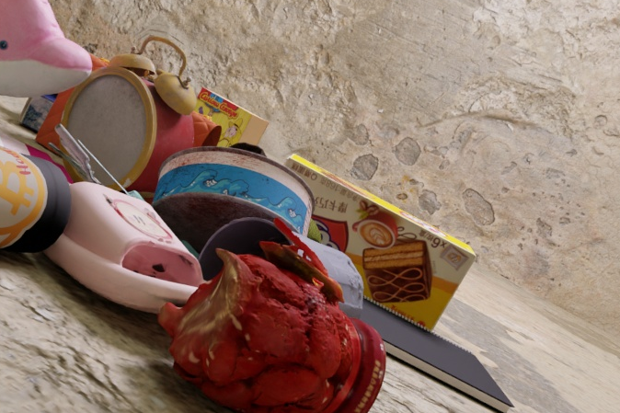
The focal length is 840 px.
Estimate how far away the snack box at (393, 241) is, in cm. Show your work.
Edges: (285, 163), (474, 262)
Real size ≈ 23.9 cm
Apparent size = √((474 − 285)² + (262 − 163)²) = 213 px
Distance from the camera = focal length × real size ÷ apparent size = 840 × 23.9 ÷ 213 = 94.3 cm
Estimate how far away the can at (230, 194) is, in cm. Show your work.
Edges: (154, 208), (307, 184)
Real size ≈ 12.4 cm
Apparent size = √((307 − 154)² + (208 − 184)²) = 155 px
Distance from the camera = focal length × real size ÷ apparent size = 840 × 12.4 ÷ 155 = 67.2 cm
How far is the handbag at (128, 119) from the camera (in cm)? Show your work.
Edges: (84, 80), (215, 145)
Real size ≈ 15.2 cm
Apparent size = √((215 − 84)² + (145 − 80)²) = 146 px
Distance from the camera = focal length × real size ÷ apparent size = 840 × 15.2 ÷ 146 = 87.5 cm
